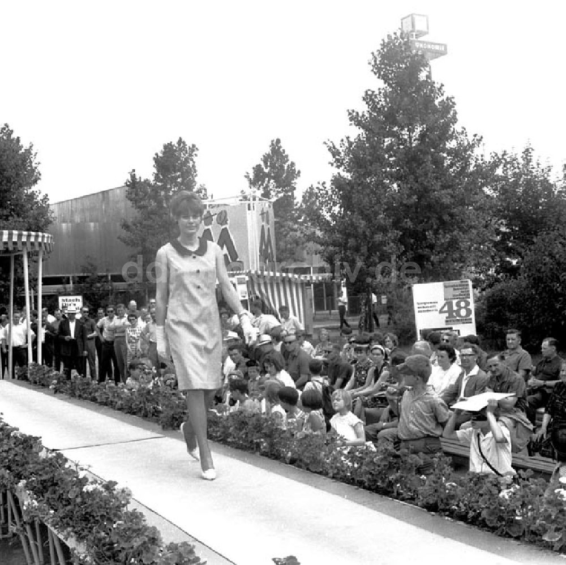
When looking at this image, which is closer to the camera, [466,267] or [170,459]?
[170,459]

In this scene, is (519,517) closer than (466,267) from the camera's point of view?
Yes

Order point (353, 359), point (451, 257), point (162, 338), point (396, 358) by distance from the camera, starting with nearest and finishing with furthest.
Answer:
point (162, 338) → point (396, 358) → point (353, 359) → point (451, 257)

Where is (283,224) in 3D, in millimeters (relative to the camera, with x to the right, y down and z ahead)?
(16, -3265, 45375)

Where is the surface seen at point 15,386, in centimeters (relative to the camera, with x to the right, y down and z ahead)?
(-419, 164, 1262)

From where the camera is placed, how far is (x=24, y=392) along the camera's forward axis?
38.6 ft

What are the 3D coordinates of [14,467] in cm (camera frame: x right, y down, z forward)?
(-193, 133, 580)

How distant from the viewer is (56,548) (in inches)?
195

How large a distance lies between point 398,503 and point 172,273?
1.99 m

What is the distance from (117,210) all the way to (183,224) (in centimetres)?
3660

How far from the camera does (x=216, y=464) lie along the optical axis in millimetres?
5770

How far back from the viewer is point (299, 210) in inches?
1794

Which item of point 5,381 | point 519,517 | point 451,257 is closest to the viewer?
point 519,517

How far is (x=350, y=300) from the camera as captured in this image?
38688mm

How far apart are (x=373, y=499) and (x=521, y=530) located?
1075mm

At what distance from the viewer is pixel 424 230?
2275 cm

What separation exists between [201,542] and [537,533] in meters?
1.64

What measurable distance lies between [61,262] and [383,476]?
38050mm

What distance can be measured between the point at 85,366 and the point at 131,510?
41.6 feet

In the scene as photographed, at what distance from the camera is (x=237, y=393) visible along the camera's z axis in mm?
8398

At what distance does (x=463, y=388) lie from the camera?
865 cm

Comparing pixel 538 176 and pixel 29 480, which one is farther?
pixel 538 176

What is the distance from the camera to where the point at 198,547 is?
13.0ft
